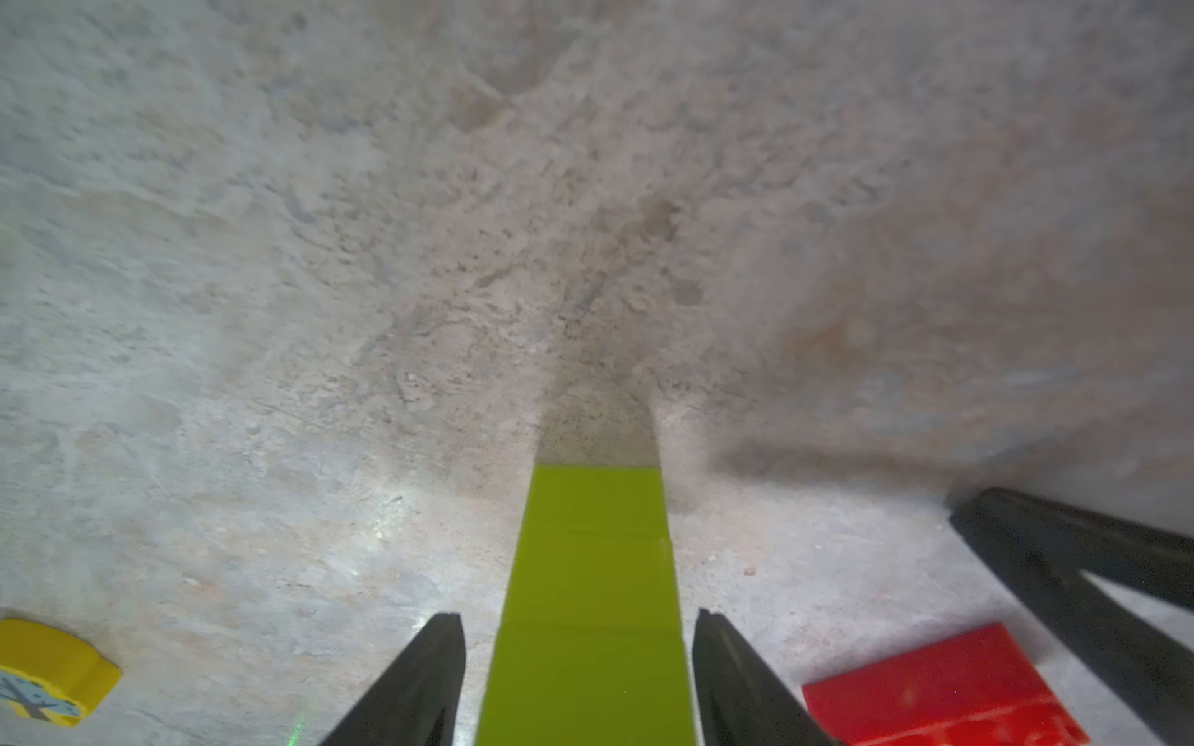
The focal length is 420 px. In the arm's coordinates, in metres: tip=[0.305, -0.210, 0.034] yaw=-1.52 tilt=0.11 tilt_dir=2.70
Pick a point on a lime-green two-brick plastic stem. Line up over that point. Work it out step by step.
Lime-green two-brick plastic stem: pixel (591, 669)
Where the gripper would land: (585, 544)
Offset right in the image ≈ 0.002 m
Offset up in the image ≈ 0.023 m (as if seen from straight overhead; perspective puts the point's pixel below the landing spot)
Image right, in the arm's axes = (cos(yaw), sin(yaw)) = (cos(-1.52), sin(-1.52)) = (0.051, -0.999)
Image up, in the arm's axes = (-sin(yaw), cos(yaw)) = (0.999, 0.051)
Move = offset right × image right + offset up × image up = 0.002 × (0.051, -0.999) + 0.023 × (0.999, 0.051) = (0.023, -0.001) m
Target = tip + move = (0.305, -0.210) + (0.023, -0.001) = (0.328, -0.211) m
Distance to move = √(0.023² + (-0.001)²) = 0.023 m
Already lined up (within 0.02 m)? 0.023 ≥ 0.02, so no
